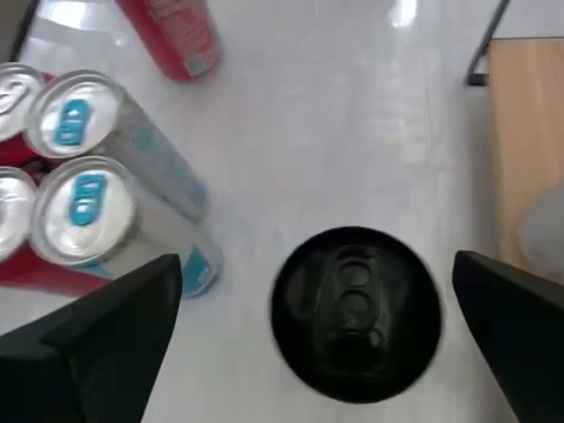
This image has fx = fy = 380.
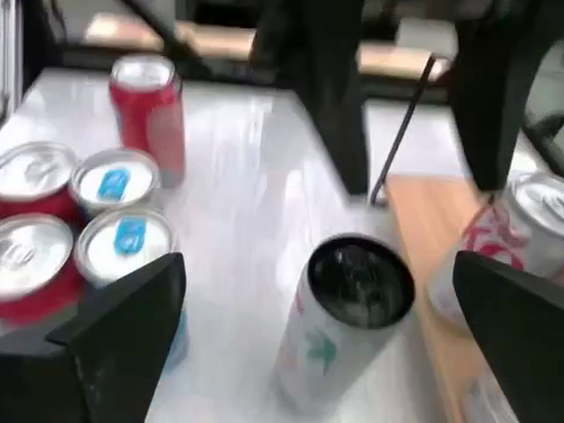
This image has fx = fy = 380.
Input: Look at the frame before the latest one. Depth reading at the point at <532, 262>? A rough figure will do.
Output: I'd estimate 8 inches.
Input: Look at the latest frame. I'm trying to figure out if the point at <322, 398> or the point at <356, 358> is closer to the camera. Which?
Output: The point at <356, 358>, it seems.
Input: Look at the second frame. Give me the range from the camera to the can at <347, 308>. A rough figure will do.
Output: Roughly 7 inches.
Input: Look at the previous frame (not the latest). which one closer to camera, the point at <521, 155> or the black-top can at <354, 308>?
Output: The black-top can at <354, 308>.
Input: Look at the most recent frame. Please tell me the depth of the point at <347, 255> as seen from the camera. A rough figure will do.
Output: Its depth is about 8 inches.
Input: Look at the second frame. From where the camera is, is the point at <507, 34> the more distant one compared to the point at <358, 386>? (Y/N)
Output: N.
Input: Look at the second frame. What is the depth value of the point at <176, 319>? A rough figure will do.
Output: About 4 inches from the camera.
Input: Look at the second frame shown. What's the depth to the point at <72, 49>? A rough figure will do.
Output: That's 22 inches.
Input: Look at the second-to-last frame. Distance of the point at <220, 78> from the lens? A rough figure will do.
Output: Estimated at 14 inches.
